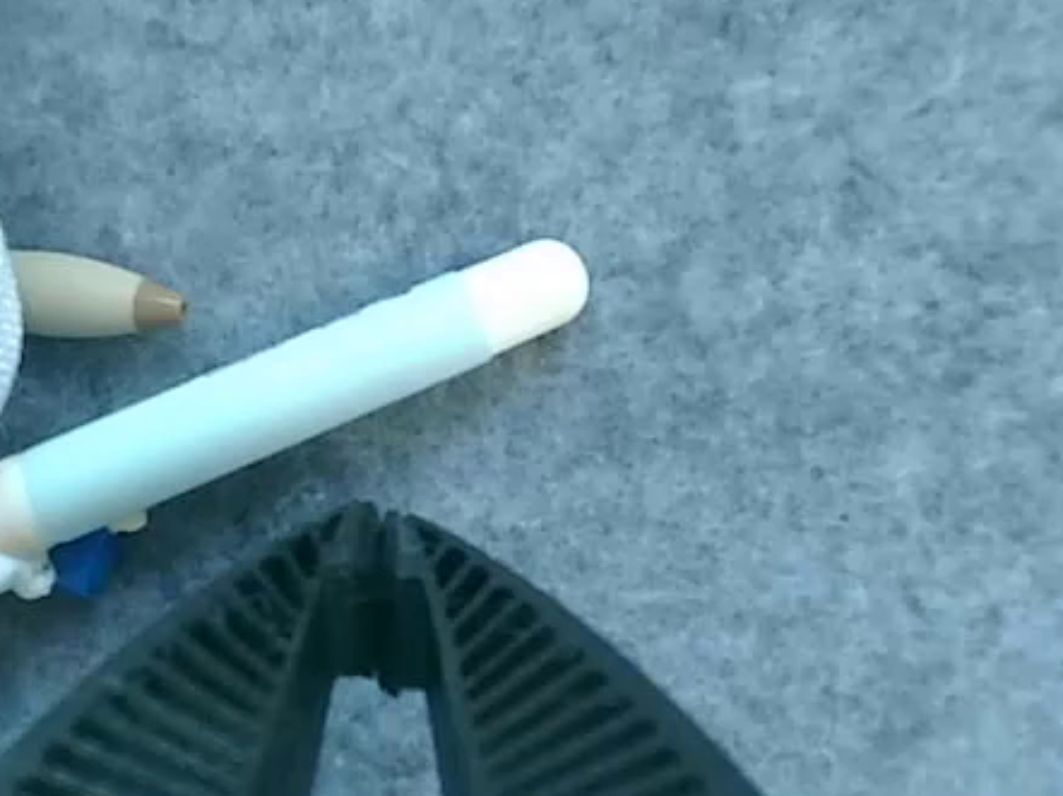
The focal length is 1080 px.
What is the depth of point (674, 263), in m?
0.144
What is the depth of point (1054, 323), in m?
0.138
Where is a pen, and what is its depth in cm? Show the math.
Location: (198, 431)
Endpoints: (91, 421), (130, 514)
Size in pixels = √((130 - 91)² + (514 - 421)²) = 101 px
Real size ≈ 1.2 cm
Distance from the camera = focal length · real size / size in pixels = 1080 · 1.2 / 101 = 12.8 cm
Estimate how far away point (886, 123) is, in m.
0.144
